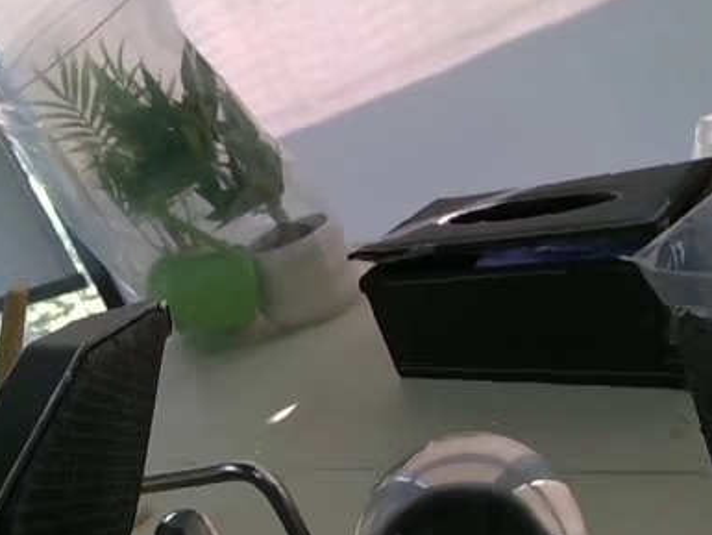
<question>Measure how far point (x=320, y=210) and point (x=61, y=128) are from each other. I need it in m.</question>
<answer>approximately 0.250 m</answer>
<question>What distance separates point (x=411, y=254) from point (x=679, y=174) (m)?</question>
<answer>approximately 0.162 m</answer>
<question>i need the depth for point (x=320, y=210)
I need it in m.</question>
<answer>approximately 0.708 m</answer>
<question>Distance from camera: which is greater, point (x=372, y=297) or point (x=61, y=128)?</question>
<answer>point (x=61, y=128)</answer>
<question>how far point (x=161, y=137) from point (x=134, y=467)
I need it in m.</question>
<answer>approximately 0.521 m</answer>
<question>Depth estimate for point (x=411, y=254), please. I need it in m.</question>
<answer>approximately 0.457 m</answer>
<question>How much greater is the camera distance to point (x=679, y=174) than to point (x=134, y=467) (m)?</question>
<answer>approximately 0.352 m</answer>
